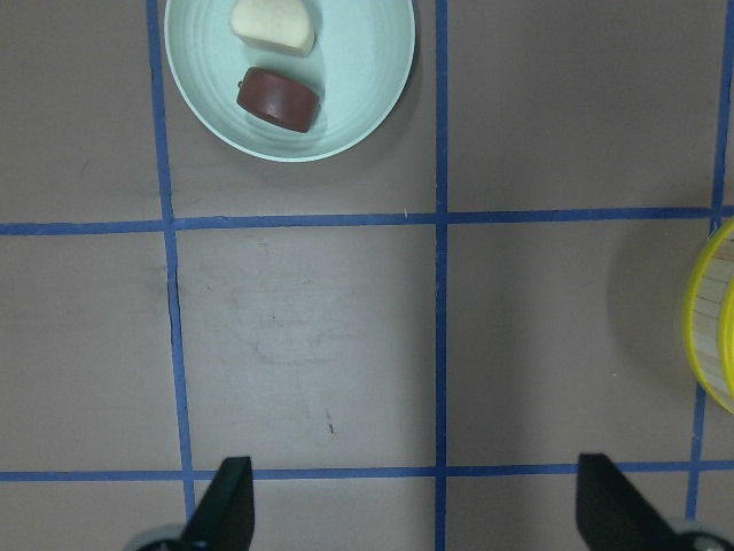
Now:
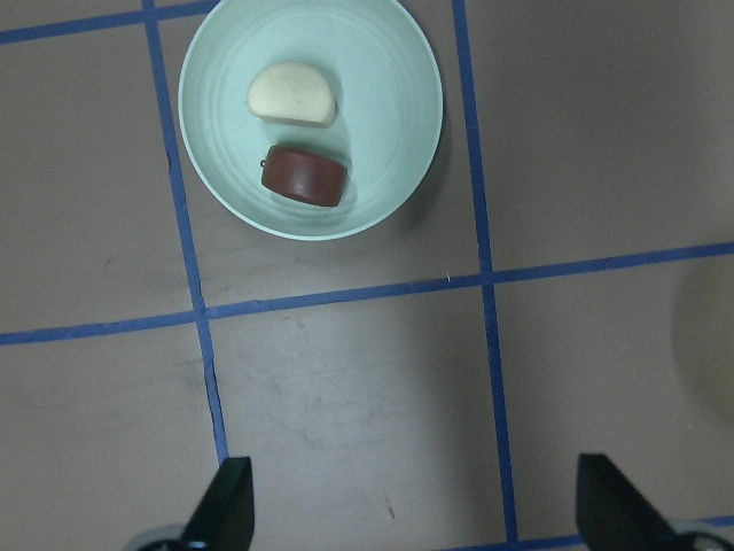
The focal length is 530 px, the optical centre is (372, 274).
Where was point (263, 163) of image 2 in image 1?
[240, 84]
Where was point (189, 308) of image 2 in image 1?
[158, 217]
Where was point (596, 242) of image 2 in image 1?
[546, 195]
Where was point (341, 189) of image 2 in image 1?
[312, 117]
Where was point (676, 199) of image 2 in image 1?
[624, 161]
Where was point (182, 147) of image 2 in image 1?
[165, 59]
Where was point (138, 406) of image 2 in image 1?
[102, 306]
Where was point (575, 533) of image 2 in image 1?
[498, 465]
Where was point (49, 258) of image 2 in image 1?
[29, 155]
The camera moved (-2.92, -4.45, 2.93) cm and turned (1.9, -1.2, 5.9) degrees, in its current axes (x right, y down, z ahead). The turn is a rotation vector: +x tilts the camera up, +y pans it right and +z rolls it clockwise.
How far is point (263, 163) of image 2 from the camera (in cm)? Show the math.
In image 1: (240, 84)
Lens distortion: small
With the camera's turn undone = (240, 84) rotated by (-1.9, 1.2, -5.9) degrees = (235, 118)
Parallax in y = 118 − 163 = -45 px
Pixels from centre = 118 − 274 = -156 px
Depth = (focal length × move down − pixels from centre × move ahead) / parallax = (530 × (-4.45) − (-156) × 2.93) / (-45) = (-2358.5 − (-457.08)) / (-45) = -1901.42 / (-45) = 42.3 cm
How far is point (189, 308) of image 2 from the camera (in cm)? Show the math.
In image 1: (158, 217)
Lens distortion: small
With the camera's turn undone = (158, 217) rotated by (-1.9, 1.2, -5.9) degrees = (168, 257)
Parallax in y = 257 − 308 = -51 px
Pixels from centre = 257 − 274 = -17 px
Depth = (focal length × move down − pixels from centre × move ahead) / parallax = (530 × (-4.45) − (-17) × 2.93) / (-51) = (-2358.5 − (-49.81)) / (-51) = -2308.69 / (-51) = 45.3 cm
